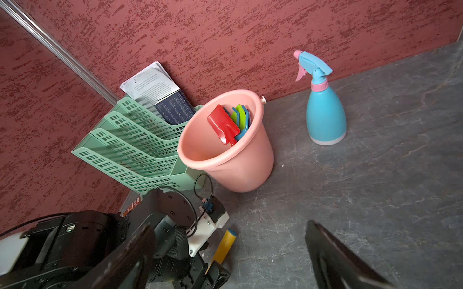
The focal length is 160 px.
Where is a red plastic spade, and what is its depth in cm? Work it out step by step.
Pixel: (227, 130)
Edge pixels: (215, 132), (232, 120)
Apparent span = √((232 - 215)² + (132 - 120)²) = 21 px
Actual span ≈ 6.0 cm
Distance = focal length × actual span / apparent span = 160 × 6.0 / 21 = 45.7 cm
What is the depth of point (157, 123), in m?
0.703
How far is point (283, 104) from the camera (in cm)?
57.5
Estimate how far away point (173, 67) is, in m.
0.626
